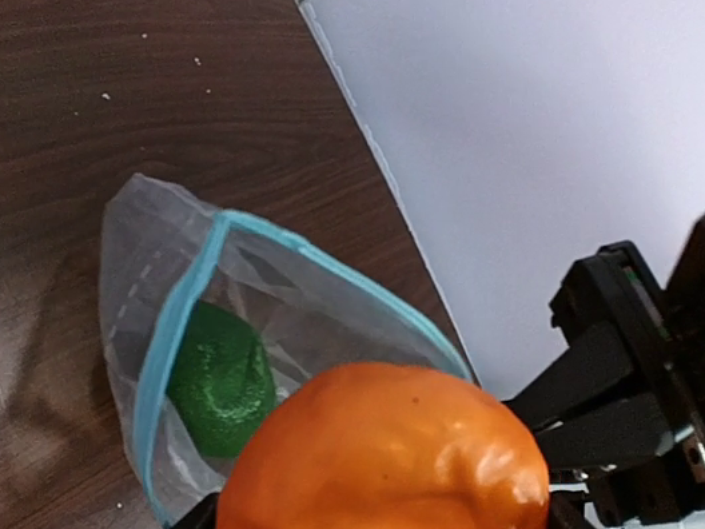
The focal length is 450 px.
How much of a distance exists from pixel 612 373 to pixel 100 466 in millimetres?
269

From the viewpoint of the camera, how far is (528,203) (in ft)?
1.726

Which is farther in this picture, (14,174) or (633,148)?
(633,148)

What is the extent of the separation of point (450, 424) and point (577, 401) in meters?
0.066

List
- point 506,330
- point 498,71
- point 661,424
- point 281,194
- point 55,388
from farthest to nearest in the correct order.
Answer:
1. point 506,330
2. point 498,71
3. point 281,194
4. point 55,388
5. point 661,424

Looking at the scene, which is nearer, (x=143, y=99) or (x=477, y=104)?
(x=143, y=99)

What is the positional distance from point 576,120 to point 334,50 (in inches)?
13.62

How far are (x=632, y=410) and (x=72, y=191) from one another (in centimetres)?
32.9

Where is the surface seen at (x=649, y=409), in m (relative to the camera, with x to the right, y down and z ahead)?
(0.088, 0.042, 0.108)

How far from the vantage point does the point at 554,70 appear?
0.464 metres

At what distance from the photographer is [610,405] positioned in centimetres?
11.3

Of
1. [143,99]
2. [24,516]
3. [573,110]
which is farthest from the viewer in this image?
[573,110]

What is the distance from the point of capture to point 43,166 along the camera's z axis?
25.2 centimetres

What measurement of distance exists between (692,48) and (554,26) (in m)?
0.168

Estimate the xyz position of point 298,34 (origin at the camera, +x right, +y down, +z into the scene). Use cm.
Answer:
(-7.3, -29.9, 53.0)

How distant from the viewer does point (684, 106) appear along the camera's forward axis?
394 millimetres

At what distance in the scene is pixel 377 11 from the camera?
552 mm

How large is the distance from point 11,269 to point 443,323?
0.482 meters

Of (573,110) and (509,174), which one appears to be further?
(509,174)

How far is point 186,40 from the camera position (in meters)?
0.384

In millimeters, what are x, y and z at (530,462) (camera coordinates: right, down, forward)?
(35, 39, 77)

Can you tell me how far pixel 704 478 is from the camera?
103 mm

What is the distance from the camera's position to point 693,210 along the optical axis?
0.421 metres
